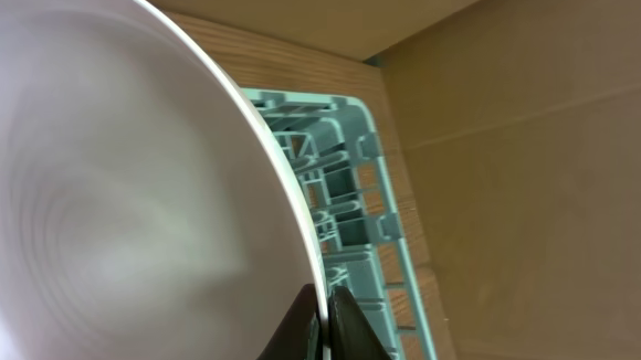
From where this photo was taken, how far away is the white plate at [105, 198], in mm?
129mm
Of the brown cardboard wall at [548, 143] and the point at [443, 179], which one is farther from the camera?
the point at [443, 179]
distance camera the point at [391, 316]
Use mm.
369mm
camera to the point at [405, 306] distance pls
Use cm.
37.3cm
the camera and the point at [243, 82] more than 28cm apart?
yep
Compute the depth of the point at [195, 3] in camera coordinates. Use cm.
37.3cm
